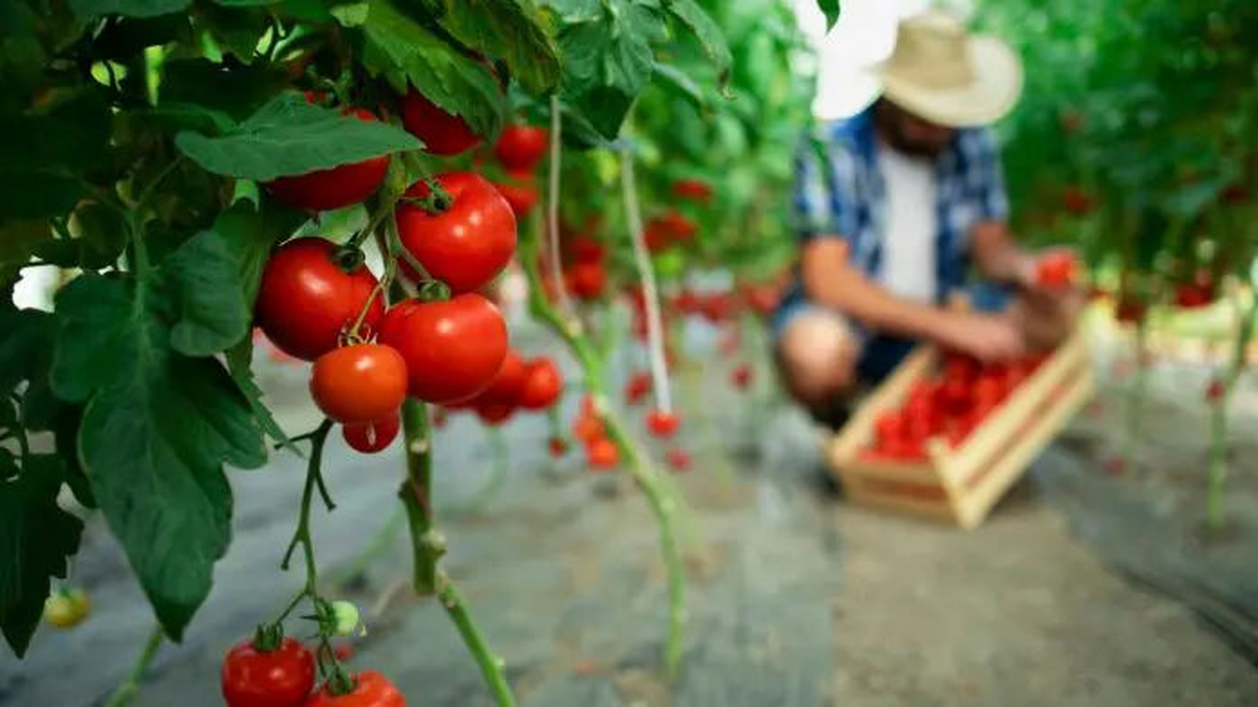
**Question:** the depth at the harvested tomato pile located at [948, 405]?
**Answer:** approximately 2.86 metres

**Question:** the depth at the straw hat located at [949, 73]?
**Answer:** approximately 2.90 metres

**Question:** the depth at the wooden crate located at [976, 456]?
**Answer:** approximately 2.56 metres

